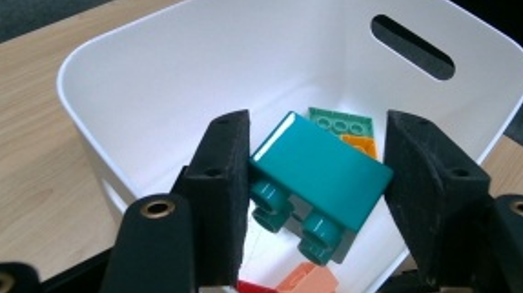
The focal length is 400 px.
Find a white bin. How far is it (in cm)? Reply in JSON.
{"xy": [266, 46], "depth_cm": 33.3}
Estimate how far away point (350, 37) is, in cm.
36.5
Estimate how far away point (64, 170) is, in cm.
31.5
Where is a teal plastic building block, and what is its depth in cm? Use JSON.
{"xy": [317, 186], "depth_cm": 8.2}
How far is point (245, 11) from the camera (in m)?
0.283
